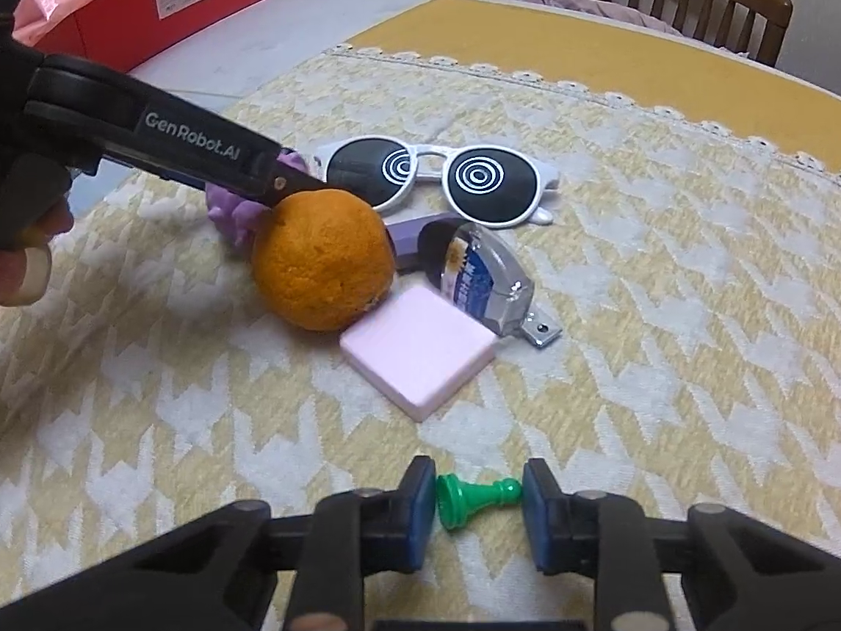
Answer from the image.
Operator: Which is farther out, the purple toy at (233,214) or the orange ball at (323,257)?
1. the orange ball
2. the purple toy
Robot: 2. the purple toy
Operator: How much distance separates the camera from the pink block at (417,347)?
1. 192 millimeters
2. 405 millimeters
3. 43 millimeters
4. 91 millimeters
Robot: 1. 192 millimeters
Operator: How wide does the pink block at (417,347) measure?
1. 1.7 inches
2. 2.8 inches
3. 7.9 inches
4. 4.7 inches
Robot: 1. 1.7 inches
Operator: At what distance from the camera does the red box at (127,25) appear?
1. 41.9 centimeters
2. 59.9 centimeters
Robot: 1. 41.9 centimeters
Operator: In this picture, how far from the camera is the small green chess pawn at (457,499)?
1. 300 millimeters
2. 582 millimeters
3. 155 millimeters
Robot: 3. 155 millimeters
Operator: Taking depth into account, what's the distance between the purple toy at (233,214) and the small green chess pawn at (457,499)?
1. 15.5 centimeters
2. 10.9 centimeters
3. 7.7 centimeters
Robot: 1. 15.5 centimeters
